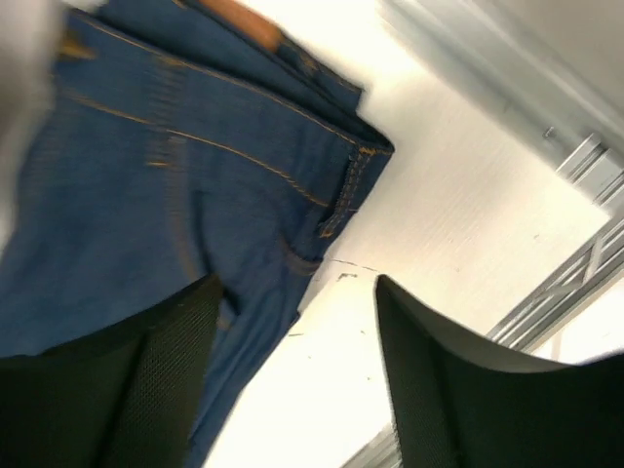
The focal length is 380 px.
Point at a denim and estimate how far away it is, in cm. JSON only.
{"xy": [196, 153], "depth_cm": 24.8}
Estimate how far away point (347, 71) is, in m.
0.229
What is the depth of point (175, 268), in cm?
28.4
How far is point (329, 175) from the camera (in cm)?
25.3
